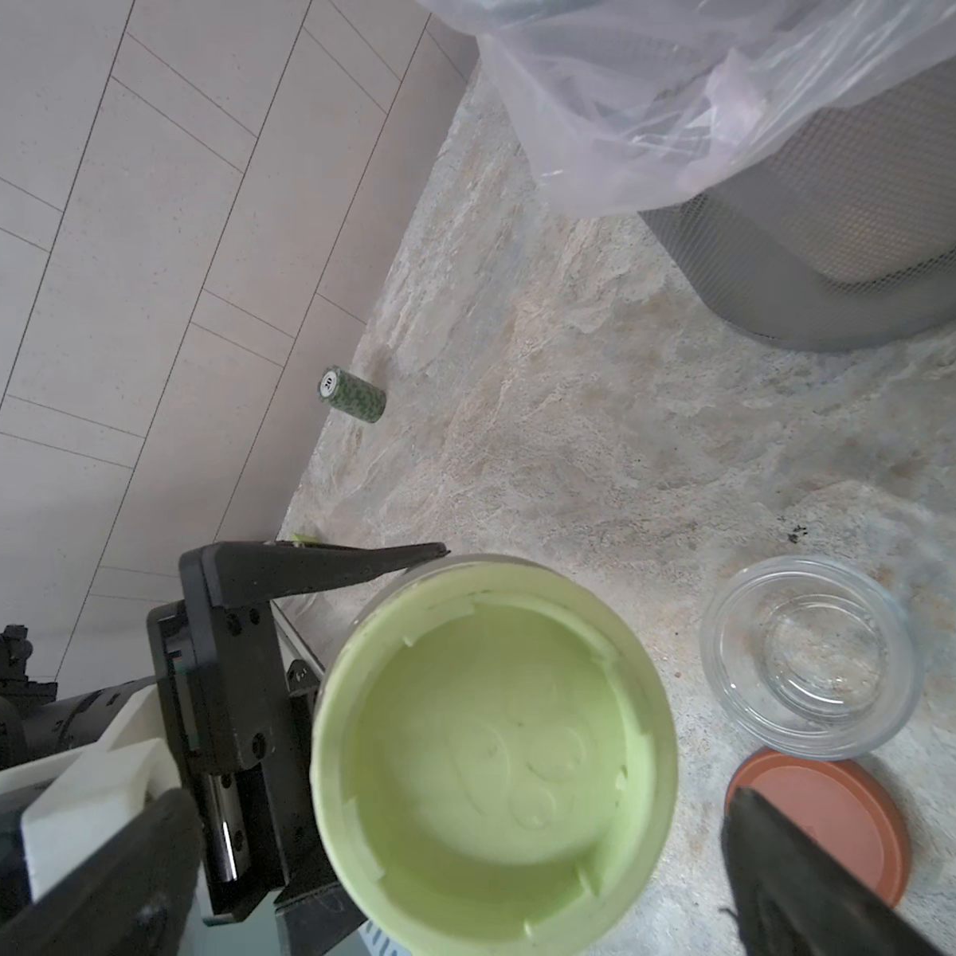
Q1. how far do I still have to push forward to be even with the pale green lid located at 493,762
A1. 2.6 cm

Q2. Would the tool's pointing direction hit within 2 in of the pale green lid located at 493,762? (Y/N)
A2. Y

